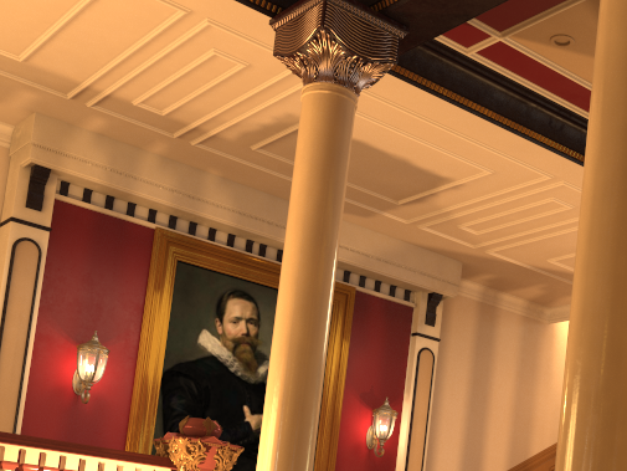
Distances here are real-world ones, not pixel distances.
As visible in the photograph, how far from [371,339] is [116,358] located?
3211 mm

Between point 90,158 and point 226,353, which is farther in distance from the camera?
point 226,353

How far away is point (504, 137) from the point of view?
10046 millimetres

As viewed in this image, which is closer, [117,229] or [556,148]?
[556,148]

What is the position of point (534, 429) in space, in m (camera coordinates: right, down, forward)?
(3.07, 2.63, 14.79)

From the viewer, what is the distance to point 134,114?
10.9 metres

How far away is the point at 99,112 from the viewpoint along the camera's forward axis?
10974 millimetres

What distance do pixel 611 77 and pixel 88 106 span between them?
7251mm

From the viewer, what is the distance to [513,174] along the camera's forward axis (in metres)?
10.8

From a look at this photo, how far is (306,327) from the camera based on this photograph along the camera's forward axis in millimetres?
6949

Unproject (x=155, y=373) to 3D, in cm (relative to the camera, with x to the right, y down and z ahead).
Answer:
(-163, 144, 1164)

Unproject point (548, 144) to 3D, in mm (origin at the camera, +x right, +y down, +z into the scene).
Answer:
(1903, -755, 9084)

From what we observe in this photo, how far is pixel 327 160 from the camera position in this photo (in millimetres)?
7274

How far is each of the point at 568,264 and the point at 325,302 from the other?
6867mm

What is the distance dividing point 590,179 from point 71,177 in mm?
8013

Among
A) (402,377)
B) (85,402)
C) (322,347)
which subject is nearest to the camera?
(322,347)

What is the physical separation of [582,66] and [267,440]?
3748 mm

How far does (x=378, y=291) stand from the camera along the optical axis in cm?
1348

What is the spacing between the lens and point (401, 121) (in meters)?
10.1

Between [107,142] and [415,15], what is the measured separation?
4865 mm

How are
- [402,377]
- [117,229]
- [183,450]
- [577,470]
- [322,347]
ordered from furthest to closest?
[402,377] → [117,229] → [183,450] → [322,347] → [577,470]

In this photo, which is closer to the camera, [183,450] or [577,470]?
[577,470]

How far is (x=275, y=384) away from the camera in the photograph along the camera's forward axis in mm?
6879
